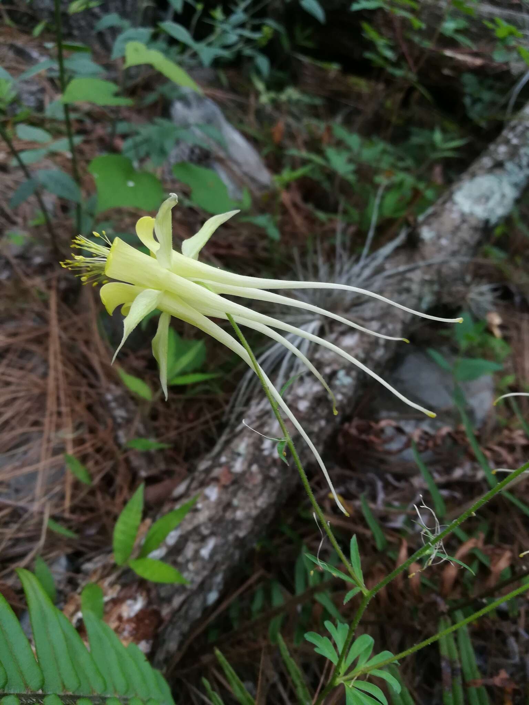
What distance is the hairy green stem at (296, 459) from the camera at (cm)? Judging by eye, the hairy green stem at (296, 459) is 12.0 centimetres from the camera.
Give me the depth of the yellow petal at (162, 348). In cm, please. Measured from the camera, the yellow petal at (162, 348) is 14.4 centimetres away.
